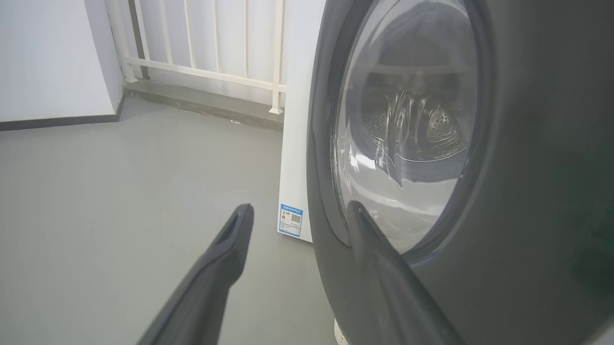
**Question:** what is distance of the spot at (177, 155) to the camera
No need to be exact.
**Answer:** 0.97 m

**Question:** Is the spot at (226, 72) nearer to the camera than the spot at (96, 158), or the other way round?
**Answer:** The spot at (96, 158)

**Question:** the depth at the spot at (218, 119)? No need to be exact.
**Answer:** 1.32 m

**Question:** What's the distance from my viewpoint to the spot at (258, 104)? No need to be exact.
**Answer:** 1.32 m

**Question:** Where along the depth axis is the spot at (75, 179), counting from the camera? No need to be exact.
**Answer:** 0.78 m

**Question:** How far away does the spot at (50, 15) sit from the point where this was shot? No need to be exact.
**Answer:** 0.85 m

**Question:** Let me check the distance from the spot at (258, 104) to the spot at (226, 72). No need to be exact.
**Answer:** 0.23 m

